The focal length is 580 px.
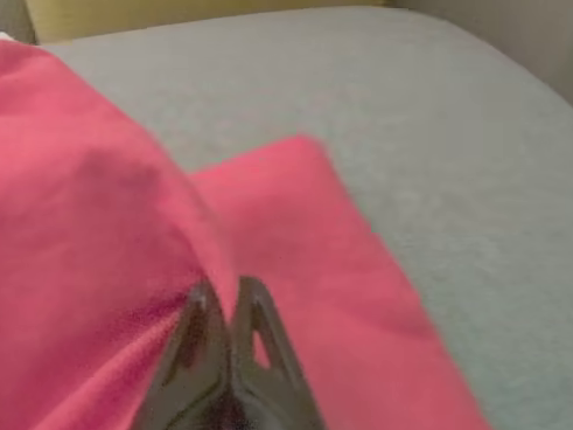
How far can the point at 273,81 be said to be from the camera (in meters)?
0.324

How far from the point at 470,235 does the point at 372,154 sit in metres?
0.061

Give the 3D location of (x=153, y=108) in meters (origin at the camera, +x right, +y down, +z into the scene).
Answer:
(-0.068, -0.054, 0.290)

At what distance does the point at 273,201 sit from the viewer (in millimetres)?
209

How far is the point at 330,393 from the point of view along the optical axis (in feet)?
0.521

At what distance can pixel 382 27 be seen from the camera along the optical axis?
39.4cm

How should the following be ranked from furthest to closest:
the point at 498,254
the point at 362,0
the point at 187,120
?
1. the point at 362,0
2. the point at 187,120
3. the point at 498,254

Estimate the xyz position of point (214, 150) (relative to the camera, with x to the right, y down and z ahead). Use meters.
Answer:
(-0.034, -0.030, 0.267)

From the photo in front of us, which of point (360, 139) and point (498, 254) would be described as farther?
point (360, 139)

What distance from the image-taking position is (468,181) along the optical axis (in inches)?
10.94

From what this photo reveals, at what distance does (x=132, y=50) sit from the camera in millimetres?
342

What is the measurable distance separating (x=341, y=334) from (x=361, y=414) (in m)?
0.027

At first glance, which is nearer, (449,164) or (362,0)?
(449,164)

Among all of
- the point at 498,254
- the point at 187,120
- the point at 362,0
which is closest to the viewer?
the point at 498,254

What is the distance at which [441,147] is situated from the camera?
29.6cm

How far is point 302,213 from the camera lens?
0.208m

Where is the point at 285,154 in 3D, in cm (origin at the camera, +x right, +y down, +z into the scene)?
(-0.1, -2.3, 22.8)

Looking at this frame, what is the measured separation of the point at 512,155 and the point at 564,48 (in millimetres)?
150

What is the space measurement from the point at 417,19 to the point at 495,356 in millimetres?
278

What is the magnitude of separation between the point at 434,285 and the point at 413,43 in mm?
204

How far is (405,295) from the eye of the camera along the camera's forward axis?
0.191 m

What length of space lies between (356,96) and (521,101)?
9.2 centimetres
